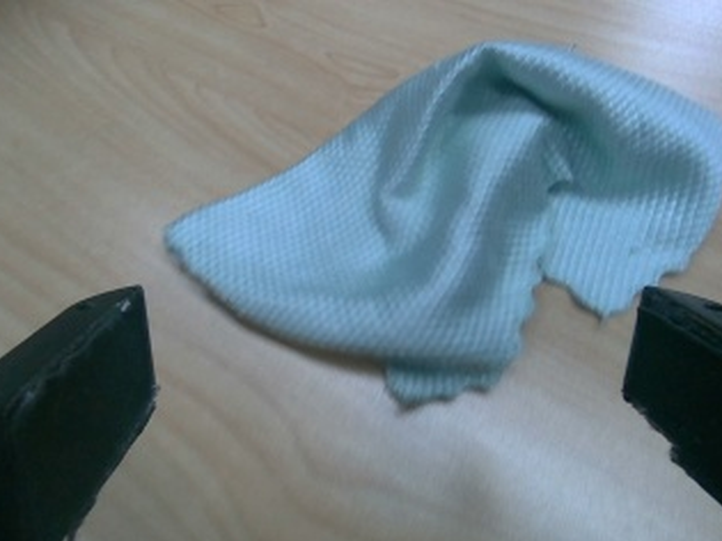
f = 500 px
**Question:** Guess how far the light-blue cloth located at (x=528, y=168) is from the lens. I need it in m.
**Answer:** around 0.179 meters

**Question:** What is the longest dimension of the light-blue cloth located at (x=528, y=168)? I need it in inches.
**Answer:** around 6.9 inches

